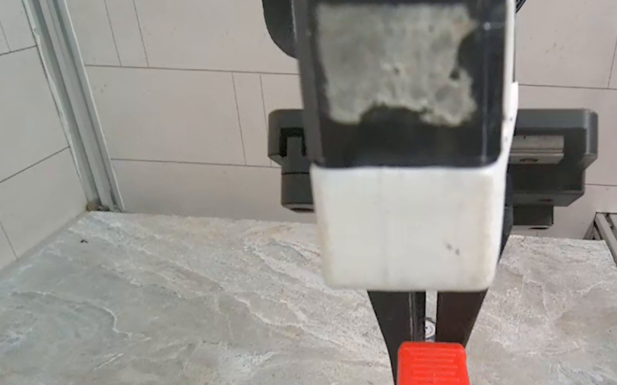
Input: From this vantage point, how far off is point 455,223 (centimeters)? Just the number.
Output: 7.9
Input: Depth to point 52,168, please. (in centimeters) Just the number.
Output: 78.6
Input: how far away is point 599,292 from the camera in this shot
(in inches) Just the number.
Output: 20.1
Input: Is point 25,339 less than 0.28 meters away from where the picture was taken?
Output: No.
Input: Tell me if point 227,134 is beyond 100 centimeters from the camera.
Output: No.
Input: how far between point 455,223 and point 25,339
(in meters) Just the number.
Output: 0.570
